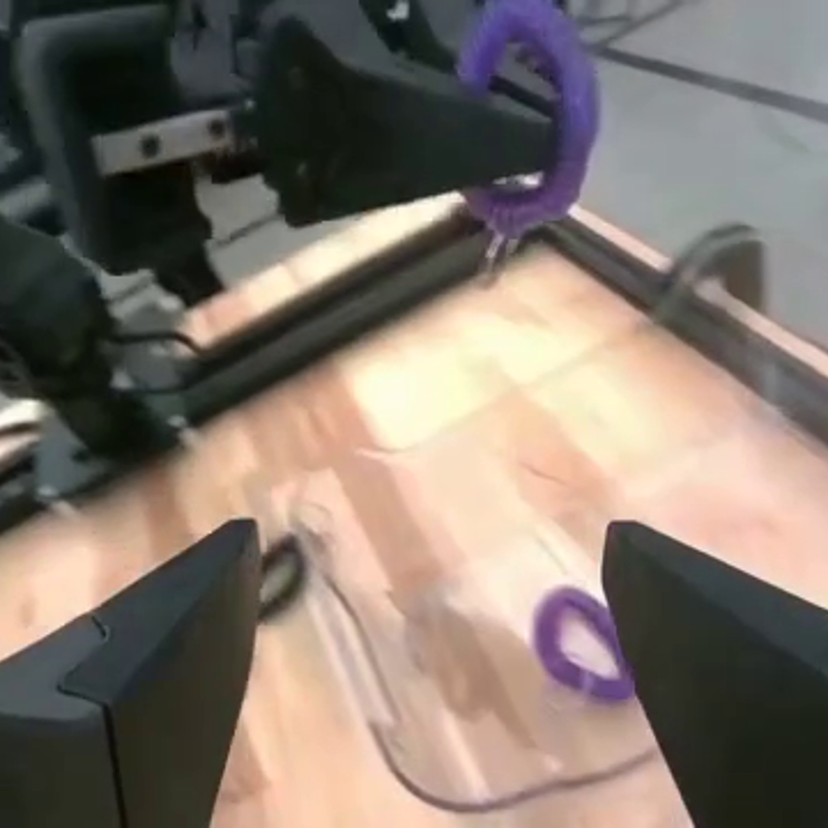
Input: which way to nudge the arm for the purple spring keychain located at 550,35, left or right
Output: right
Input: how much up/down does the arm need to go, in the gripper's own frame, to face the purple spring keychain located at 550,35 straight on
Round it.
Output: up 8 centimeters
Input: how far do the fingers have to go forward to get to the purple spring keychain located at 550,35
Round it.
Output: around 10 centimeters
